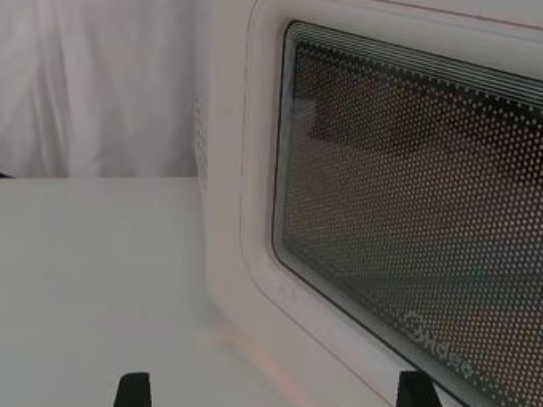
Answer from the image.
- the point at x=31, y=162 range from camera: 0.66 m
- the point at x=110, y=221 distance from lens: 0.53 m
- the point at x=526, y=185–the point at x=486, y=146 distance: 0.02 m
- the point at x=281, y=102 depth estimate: 0.31 m
